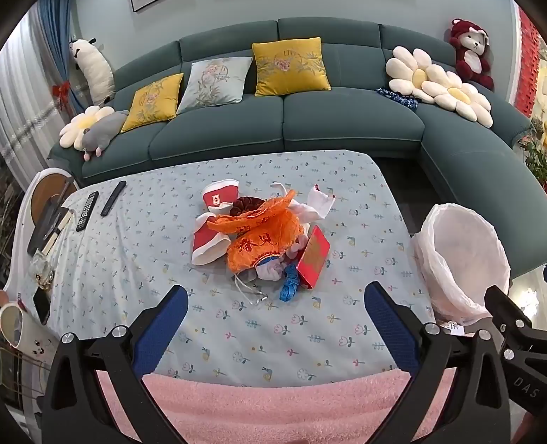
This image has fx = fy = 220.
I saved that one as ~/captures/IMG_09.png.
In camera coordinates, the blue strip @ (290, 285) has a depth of 32.3 cm.
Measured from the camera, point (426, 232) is 31.5 cm away.
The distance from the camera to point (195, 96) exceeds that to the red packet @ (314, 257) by 71.6 cm.
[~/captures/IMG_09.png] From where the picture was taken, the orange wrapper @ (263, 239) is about 34.6 cm away.
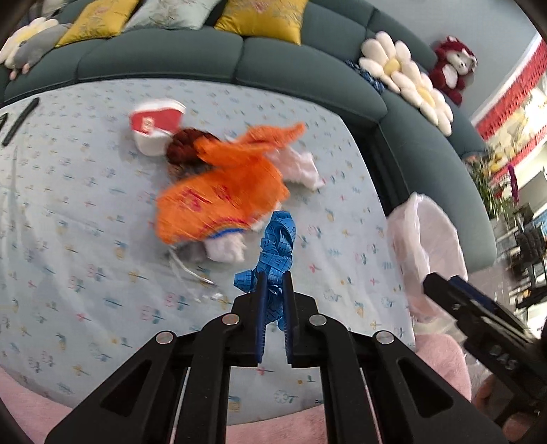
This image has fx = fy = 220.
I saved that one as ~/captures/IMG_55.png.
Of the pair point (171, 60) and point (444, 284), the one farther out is point (171, 60).
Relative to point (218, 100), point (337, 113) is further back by 47.7 cm.
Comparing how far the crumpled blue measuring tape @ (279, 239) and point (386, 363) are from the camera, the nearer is point (386, 363).
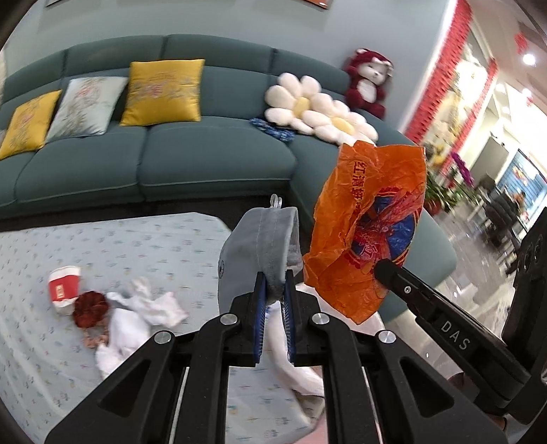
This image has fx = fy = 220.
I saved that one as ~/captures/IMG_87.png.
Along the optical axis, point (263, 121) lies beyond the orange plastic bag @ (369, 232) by 102.0 cm.
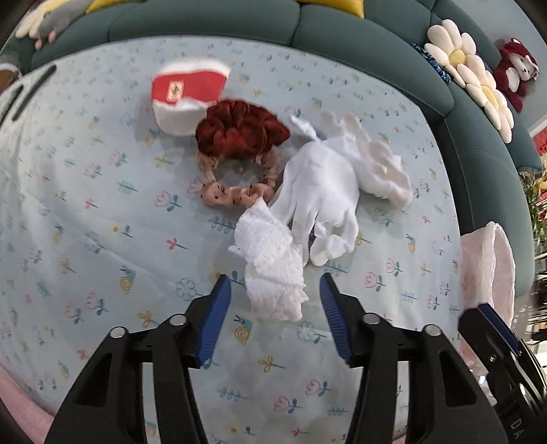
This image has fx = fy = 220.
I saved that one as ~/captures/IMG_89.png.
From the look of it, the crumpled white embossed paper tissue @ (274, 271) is 13.3 cm from the camera.
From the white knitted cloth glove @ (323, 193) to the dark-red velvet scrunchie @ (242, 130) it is 7.8 cm.
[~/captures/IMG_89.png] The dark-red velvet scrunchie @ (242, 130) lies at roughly 15.0 cm from the camera.
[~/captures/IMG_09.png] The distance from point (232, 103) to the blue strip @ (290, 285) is 105.6 cm.
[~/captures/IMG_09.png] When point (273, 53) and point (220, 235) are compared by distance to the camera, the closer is point (220, 235).
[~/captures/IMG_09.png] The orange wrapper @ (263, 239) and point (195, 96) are 112.2 cm apart.
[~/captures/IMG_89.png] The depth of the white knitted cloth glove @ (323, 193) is 16.2 cm.
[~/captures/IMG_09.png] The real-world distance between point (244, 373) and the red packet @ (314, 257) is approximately 21.0 cm.
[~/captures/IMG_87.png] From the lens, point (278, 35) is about 111.4 cm away.
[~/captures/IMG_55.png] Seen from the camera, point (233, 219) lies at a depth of 19.1 cm.
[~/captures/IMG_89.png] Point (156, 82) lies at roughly 16.4 cm from the camera.
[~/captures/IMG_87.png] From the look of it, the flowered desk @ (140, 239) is 42.1 cm from the camera.
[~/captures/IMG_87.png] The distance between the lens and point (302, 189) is 92.8 cm.
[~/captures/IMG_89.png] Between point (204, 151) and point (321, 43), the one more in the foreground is point (204, 151).
